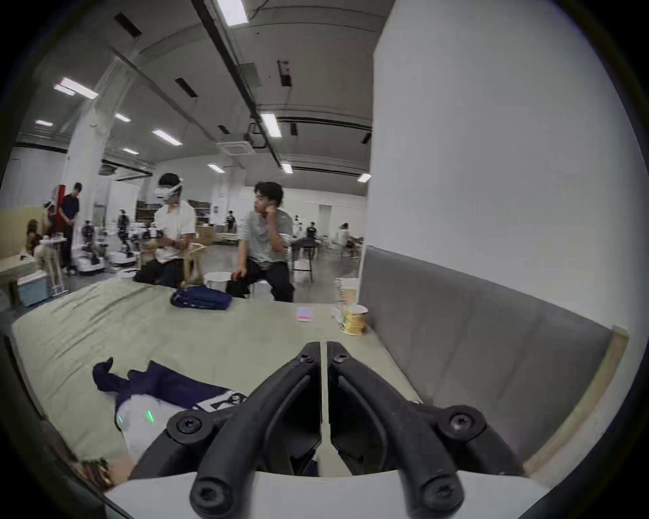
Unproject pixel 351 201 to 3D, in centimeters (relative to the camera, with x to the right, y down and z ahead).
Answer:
(116.9, -254.8, 802.1)

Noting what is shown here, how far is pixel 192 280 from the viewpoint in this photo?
1370 millimetres

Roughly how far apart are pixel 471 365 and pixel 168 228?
6.142 feet

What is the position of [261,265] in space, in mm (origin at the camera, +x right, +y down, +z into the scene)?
(-520, 46, 1530)

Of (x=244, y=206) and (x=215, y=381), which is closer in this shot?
(x=215, y=381)

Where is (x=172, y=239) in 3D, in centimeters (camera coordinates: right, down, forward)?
(-120.4, -16.2, 121.2)

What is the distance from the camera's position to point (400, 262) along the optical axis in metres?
0.686

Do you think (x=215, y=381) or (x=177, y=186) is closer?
(x=215, y=381)

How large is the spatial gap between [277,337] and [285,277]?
808 millimetres

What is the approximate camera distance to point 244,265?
1.445m

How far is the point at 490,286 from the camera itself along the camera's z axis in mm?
292

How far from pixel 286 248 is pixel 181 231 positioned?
2.943ft

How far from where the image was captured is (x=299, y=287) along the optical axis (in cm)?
326.2

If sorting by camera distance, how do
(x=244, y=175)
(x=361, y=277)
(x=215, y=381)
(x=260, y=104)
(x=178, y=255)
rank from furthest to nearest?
(x=244, y=175) > (x=260, y=104) > (x=178, y=255) > (x=361, y=277) > (x=215, y=381)

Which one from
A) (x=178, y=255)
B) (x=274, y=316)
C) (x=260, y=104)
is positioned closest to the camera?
(x=274, y=316)

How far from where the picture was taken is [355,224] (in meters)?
8.009

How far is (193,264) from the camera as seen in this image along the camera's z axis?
138.5 cm

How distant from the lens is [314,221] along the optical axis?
8.023 m

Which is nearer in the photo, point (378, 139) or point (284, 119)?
point (378, 139)

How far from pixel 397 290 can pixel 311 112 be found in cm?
639.6

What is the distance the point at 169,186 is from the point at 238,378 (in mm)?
1486

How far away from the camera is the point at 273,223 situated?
1.433m

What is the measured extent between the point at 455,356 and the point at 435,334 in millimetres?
96
